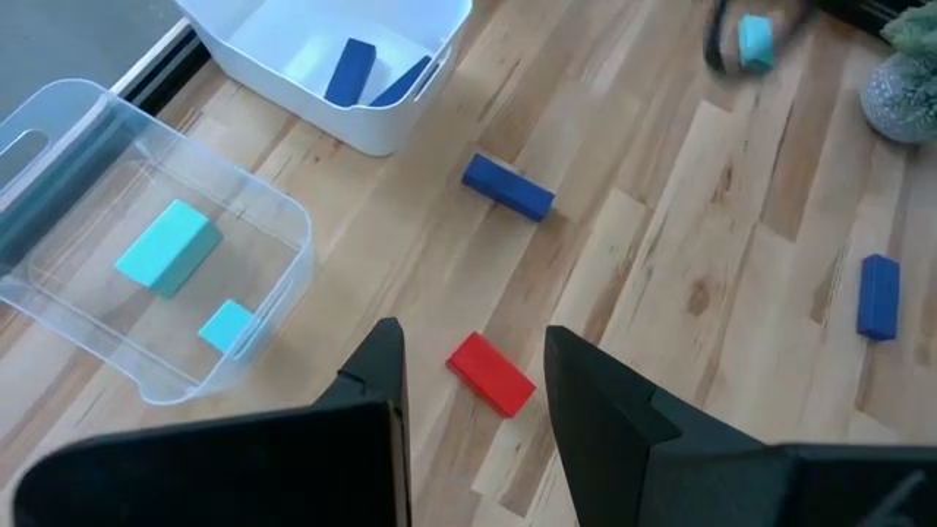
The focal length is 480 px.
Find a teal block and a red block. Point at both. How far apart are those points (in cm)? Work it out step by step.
Teal block: at (161, 261), depth ≈ 31.7 cm
Red block: at (479, 365), depth ≈ 33.9 cm
Difference across the image ≈ 22.7 cm
Depth difference = 33.9 - 31.7 = 2.2 cm
Distance = √(difference across the image² + depth difference²) = √(22.7² + 2.2²) = 22.8 cm
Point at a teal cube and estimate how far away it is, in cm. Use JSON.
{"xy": [756, 49], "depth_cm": 48.7}
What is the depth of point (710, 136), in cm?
46.2
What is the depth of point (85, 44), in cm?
121.6
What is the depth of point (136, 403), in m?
0.322
